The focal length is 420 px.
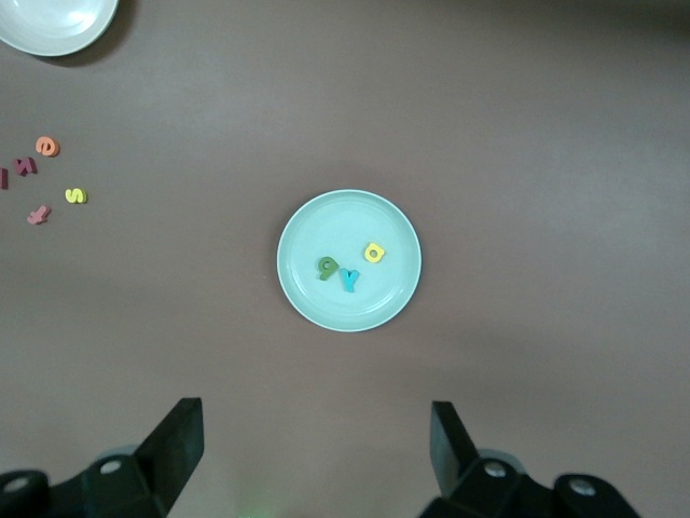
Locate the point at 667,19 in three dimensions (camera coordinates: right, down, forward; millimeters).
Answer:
(418, -314, 542)

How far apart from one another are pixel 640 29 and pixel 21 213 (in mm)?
887

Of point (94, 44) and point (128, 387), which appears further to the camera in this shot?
point (128, 387)

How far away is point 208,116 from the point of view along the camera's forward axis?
569mm

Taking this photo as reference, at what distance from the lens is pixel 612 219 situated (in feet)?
1.92

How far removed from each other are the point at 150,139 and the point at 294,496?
0.58 metres

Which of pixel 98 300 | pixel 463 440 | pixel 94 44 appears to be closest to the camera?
pixel 463 440

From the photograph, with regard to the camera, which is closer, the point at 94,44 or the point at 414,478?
the point at 94,44

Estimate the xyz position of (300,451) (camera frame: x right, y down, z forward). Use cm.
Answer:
(-7.4, 29.6, 64.3)

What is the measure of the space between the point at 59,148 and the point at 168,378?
0.36 metres

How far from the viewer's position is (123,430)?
643mm

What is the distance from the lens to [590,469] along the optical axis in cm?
63.8

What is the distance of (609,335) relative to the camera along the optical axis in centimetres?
61.0

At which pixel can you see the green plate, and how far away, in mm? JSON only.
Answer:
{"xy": [308, 232], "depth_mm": 585}

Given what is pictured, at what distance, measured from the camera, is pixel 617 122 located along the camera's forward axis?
1.850 ft

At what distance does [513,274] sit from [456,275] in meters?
0.08

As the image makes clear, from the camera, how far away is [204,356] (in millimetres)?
624

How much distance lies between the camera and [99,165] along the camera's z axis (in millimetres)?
581
